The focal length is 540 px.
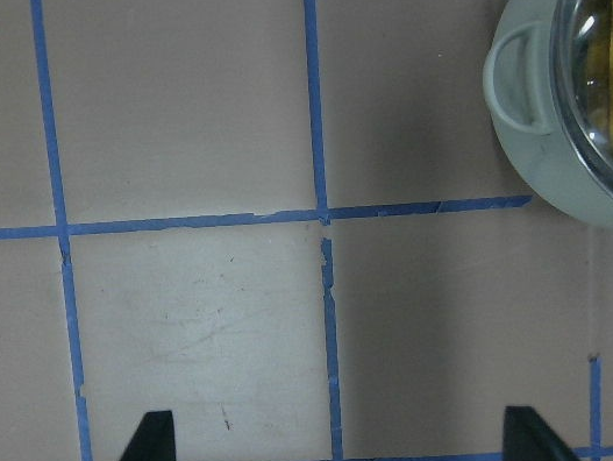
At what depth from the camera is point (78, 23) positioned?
46.5 cm

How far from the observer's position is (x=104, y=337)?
1.628 feet

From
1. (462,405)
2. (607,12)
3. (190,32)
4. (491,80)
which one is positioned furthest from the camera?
(462,405)

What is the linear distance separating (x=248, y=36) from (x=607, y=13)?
280 millimetres

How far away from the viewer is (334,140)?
475 millimetres

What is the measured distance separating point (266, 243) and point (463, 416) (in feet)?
0.795

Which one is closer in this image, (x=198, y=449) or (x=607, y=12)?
(x=607, y=12)

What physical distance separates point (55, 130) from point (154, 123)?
89 mm

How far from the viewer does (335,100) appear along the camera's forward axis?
1.547ft

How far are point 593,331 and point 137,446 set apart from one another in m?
0.477

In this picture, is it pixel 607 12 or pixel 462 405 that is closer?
pixel 607 12

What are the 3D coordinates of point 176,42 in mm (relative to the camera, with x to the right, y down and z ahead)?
(-113, -164, 466)

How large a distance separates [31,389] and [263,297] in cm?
23.8

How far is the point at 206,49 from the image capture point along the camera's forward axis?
1.532 ft

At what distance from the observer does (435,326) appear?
49.5cm

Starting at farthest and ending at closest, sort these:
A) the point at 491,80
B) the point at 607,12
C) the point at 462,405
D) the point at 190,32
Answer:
the point at 462,405 > the point at 190,32 > the point at 607,12 > the point at 491,80

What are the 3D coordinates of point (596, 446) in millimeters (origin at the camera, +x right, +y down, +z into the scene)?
(269, 200, 507)

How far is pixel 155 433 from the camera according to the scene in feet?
0.426

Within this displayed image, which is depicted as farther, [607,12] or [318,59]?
[318,59]

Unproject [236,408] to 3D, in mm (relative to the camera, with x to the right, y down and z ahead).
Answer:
(-65, 166, 503)

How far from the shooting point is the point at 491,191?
480mm

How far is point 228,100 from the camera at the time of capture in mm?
472

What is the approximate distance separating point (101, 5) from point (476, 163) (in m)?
0.354
